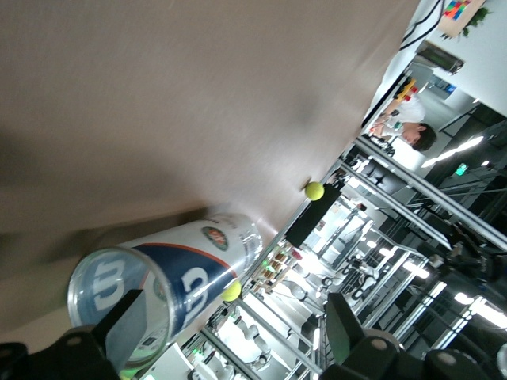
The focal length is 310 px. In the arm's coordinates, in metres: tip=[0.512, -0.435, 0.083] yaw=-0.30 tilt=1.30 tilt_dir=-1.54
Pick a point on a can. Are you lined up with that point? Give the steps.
Can: at (170, 273)
Spot straight below the gripper: (117, 202)
Gap right in the image ≈ -0.011 m (measured in the arm's xy plane; from this camera angle, the point appears right of the landing spot)
Gap up in the image ≈ -0.018 m
Image right, in the arm's axes = (cos(yaw), sin(yaw)) = (cos(-0.30), sin(-0.30)) = (0.955, -0.296)
Image up, in the arm's axes = (-sin(yaw), cos(yaw)) = (0.296, 0.955)
Move = gap right · image right + gap up · image up = -0.011 · (0.955, -0.296) + (-0.018) · (0.296, 0.955) = (-0.016, -0.014) m
Goal = tip + move = (0.512, -0.435) + (-0.016, -0.014) = (0.496, -0.449) m
Length of the move = √((-0.016)² + (-0.014)²) = 0.021 m
Lined up (within 0.02 m)? 0.021 ≥ 0.02, so no
